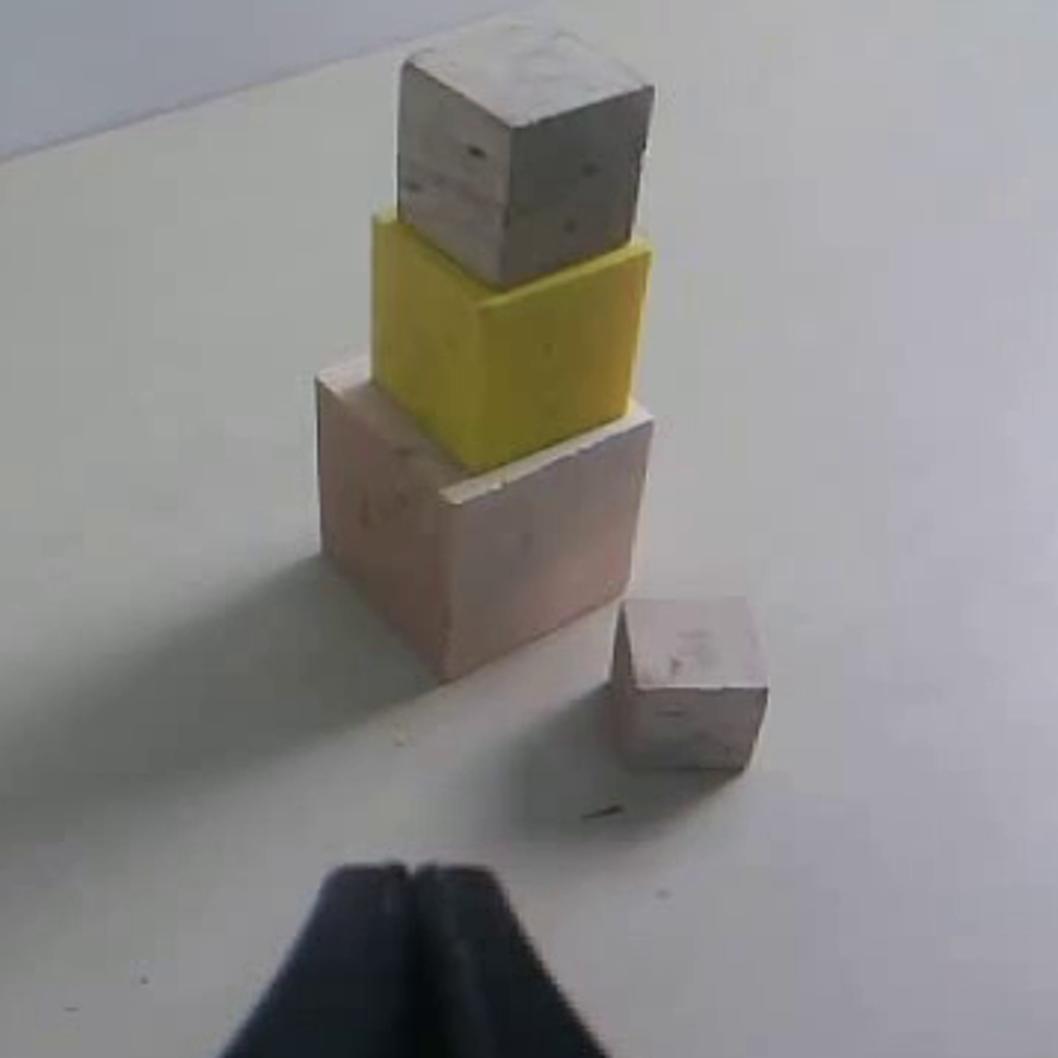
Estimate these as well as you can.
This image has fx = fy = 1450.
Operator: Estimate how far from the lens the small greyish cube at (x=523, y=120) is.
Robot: 371 millimetres.
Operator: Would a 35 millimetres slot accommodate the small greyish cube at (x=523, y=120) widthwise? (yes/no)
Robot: No.
